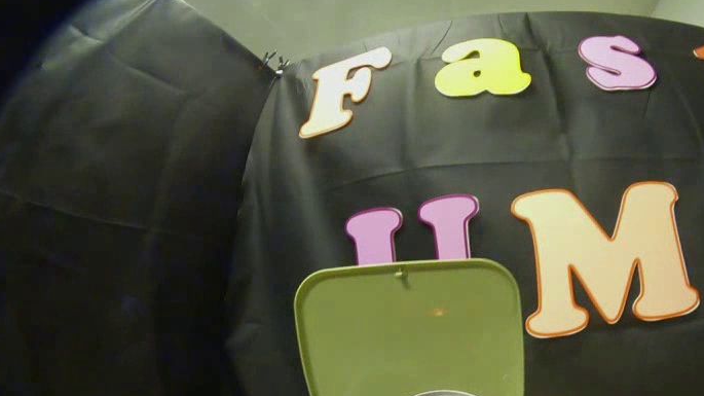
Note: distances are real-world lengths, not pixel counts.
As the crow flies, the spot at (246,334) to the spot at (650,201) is 38.0 inches.
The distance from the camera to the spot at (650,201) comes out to 16.3 inches.
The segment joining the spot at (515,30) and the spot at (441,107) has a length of 14.5 inches.
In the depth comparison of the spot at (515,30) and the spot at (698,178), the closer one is the spot at (698,178).
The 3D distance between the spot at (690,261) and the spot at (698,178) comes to 7.9 inches.
